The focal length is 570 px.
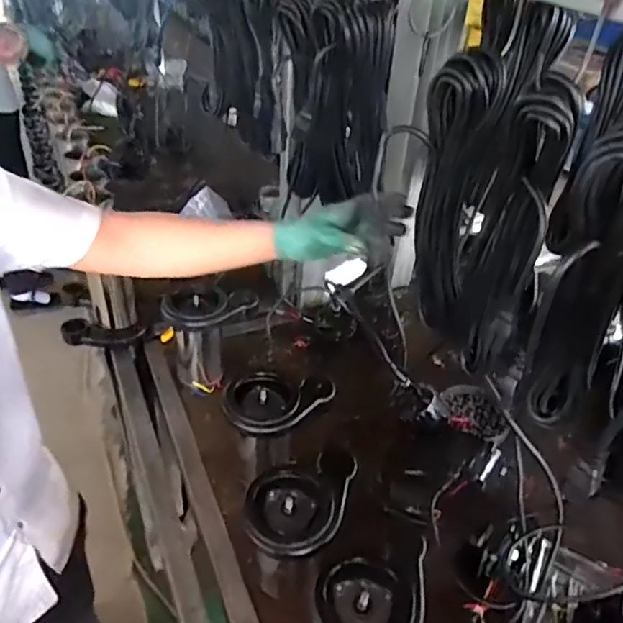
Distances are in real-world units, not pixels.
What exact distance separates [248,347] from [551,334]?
0.822 metres

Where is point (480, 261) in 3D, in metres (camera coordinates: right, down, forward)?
(0.184, -0.054, 0.621)

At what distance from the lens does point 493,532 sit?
2.701 ft

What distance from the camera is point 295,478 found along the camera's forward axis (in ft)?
2.433

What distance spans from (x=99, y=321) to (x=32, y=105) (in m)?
1.260

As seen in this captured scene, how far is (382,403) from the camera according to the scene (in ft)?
3.412

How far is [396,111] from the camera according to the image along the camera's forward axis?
119.8 centimetres

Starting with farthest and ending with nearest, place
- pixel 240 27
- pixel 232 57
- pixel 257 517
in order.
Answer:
pixel 232 57 → pixel 240 27 → pixel 257 517

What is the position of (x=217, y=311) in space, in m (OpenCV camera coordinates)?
(-0.166, 0.001, 1.011)

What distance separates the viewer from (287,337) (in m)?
1.275

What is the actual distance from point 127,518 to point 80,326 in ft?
2.568

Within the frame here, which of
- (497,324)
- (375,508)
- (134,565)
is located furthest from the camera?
(134,565)

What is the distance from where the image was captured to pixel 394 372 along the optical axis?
101.7 centimetres

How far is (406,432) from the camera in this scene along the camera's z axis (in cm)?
98.4

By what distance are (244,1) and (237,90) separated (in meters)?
0.178

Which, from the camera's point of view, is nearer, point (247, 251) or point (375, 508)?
point (247, 251)

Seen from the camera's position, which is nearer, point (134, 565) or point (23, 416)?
point (23, 416)

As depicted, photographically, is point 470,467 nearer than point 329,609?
No

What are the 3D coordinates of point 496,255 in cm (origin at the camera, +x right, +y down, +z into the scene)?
(19.4, -5.8, 59.6)

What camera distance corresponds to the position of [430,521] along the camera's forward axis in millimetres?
847

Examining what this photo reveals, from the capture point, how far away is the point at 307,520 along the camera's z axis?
0.724 m

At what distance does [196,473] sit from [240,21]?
30.74 inches

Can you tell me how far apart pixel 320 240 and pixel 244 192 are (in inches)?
49.59
